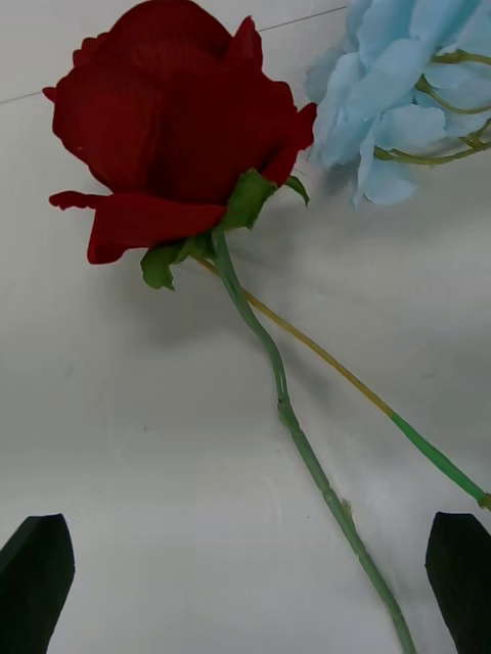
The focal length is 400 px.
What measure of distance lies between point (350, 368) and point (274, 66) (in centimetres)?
13.1

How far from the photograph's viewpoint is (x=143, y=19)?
0.102m

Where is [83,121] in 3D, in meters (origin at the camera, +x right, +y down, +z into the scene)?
(-0.044, -0.058, 0.112)

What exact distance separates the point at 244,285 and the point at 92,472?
0.378 feet

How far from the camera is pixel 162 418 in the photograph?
184 millimetres

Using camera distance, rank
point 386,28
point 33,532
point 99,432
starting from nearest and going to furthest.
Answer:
1. point 33,532
2. point 386,28
3. point 99,432

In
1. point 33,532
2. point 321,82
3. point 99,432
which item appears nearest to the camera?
point 33,532

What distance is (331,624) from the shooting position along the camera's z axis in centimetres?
17.8

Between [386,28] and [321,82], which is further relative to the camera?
[321,82]

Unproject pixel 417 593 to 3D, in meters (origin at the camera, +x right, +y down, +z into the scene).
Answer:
(0.077, 0.114, 0.171)

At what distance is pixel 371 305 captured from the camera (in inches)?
6.59

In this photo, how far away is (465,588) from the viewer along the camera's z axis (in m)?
0.081

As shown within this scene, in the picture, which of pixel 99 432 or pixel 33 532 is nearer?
pixel 33 532

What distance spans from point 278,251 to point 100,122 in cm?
8.7

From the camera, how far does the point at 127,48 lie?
0.102 metres

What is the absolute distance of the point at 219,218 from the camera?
0.121m

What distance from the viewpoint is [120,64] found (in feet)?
0.335

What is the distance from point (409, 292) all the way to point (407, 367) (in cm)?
3.1

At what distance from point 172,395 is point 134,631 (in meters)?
0.119

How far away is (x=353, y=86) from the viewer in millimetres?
118

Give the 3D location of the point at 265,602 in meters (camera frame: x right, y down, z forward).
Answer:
(0.012, 0.126, 0.182)

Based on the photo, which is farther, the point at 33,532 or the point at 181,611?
the point at 181,611

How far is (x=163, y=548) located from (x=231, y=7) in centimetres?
24.3
